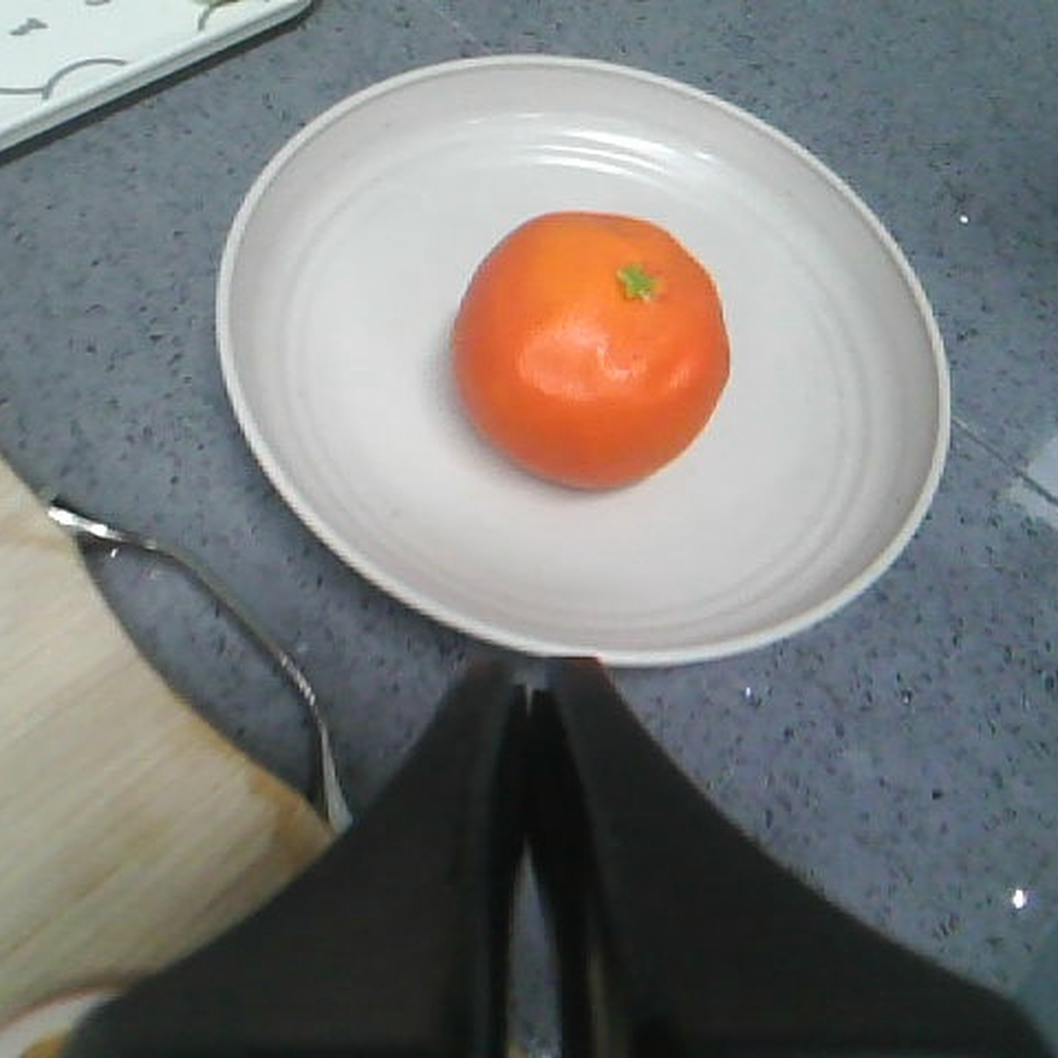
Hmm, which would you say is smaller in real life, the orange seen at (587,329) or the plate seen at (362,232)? The orange.
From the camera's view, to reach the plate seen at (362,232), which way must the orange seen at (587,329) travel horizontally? Left.
